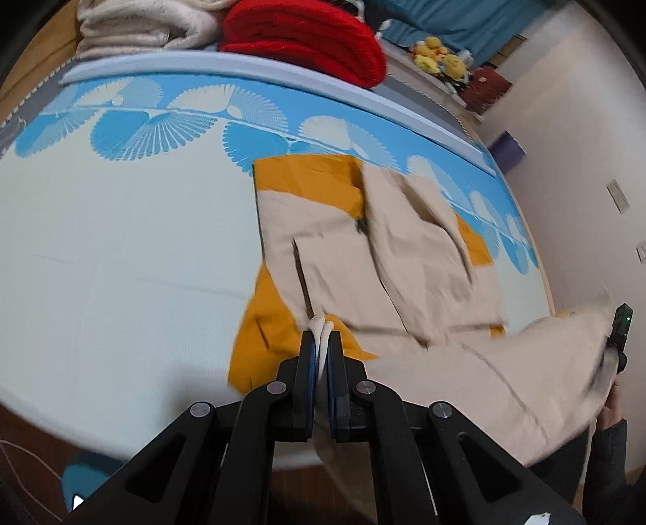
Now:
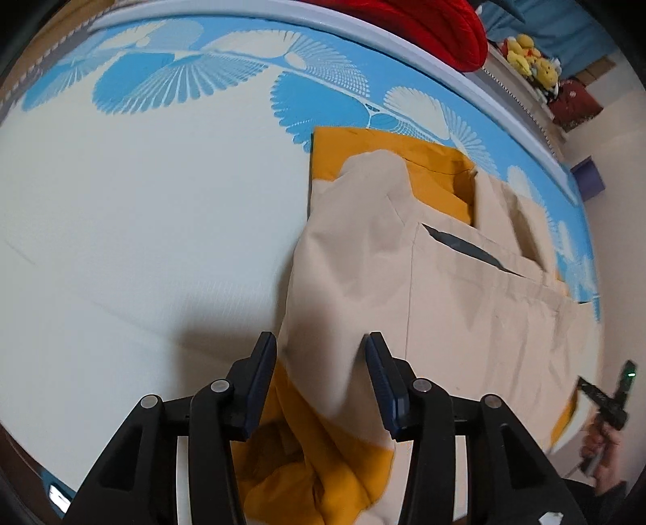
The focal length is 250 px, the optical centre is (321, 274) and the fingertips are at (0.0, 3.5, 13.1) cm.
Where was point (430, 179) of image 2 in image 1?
[332, 179]
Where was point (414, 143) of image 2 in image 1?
[319, 158]
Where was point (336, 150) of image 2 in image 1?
[268, 172]
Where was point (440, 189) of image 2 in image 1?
[340, 184]
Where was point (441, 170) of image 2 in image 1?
[341, 171]
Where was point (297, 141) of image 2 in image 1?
[245, 170]
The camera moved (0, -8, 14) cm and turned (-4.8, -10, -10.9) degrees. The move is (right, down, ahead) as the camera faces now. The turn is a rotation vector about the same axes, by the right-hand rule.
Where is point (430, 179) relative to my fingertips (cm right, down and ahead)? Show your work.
In image 1: (332, 179)
Lens distortion: too large to triangulate
Depth by eye ≈ 25.6 cm
Right of the camera ≈ 12.6 cm
Down from the camera ≈ -11.2 cm
Offset = (right, down, depth) - fingertips = (12.6, -11.2, 25.6) - (0.0, 3.5, 13.1) = (12.6, -14.7, 12.5) cm
Would the fingertips close on that exact spot? no
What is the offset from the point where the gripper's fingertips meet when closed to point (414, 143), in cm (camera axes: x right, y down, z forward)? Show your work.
In image 1: (319, 158)
Lens distortion: too large to triangulate
Depth by eye ≈ 25.9 cm
Right of the camera ≈ 11.4 cm
Down from the camera ≈ -16.0 cm
Offset = (right, down, depth) - fingertips = (11.4, -16.0, 25.9) - (0.0, 3.5, 13.1) = (11.4, -19.5, 12.8) cm
Would the fingertips close on that exact spot? no
